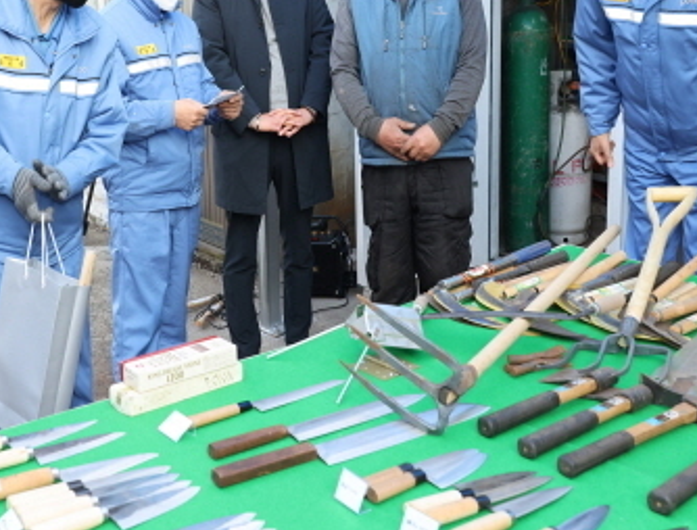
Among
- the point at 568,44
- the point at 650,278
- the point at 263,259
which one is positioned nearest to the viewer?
the point at 650,278

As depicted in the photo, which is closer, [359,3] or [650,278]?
[650,278]

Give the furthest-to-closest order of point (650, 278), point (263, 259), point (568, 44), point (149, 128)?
point (568, 44) → point (263, 259) → point (149, 128) → point (650, 278)

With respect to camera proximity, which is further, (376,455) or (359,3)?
(359,3)

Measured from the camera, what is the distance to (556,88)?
6486 millimetres

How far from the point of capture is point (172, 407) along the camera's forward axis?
7.96ft

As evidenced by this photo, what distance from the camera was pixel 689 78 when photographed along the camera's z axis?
3.71 meters

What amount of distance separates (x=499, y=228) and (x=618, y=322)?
376 cm

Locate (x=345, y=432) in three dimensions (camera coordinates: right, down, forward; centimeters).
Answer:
(-1, 37, 231)

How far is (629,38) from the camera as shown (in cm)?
384

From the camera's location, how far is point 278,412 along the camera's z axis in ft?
7.89

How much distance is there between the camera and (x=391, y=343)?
2680 millimetres

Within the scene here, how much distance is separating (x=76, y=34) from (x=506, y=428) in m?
1.93

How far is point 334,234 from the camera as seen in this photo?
20.2 feet

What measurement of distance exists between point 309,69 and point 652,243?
2350mm

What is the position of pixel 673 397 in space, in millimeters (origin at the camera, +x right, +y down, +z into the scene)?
(715, 290, 2375)

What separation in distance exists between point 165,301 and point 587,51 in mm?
1955

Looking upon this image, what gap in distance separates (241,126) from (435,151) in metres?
0.91

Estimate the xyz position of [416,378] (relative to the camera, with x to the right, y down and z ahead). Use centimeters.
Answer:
(15, 25, 231)

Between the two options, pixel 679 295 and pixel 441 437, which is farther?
pixel 679 295

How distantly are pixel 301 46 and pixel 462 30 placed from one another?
797 mm

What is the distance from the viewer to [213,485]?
2.09 meters

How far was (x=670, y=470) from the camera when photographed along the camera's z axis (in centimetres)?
212
